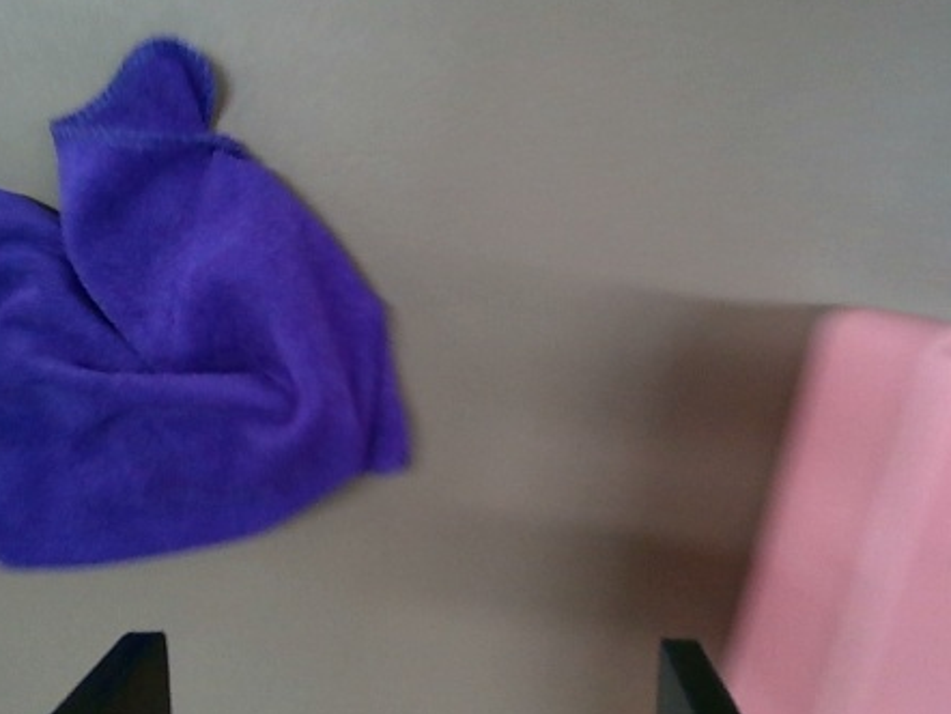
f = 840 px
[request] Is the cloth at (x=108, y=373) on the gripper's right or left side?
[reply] left
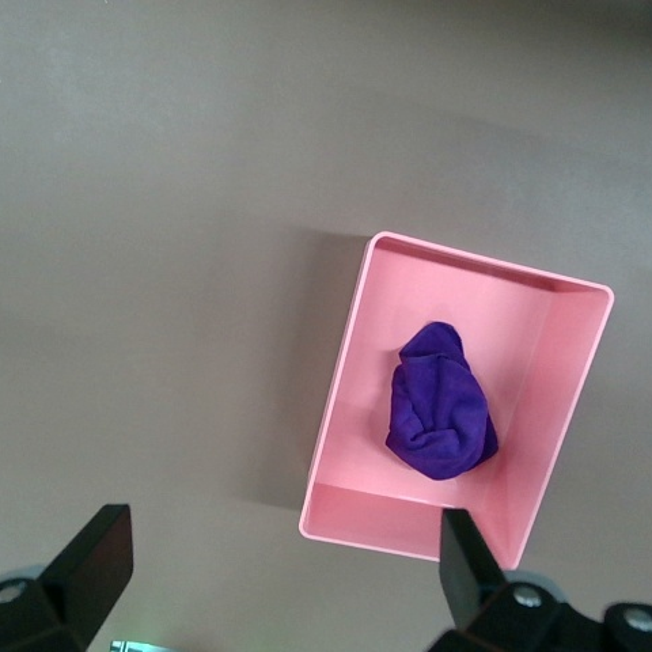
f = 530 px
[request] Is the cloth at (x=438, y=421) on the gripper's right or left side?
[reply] right
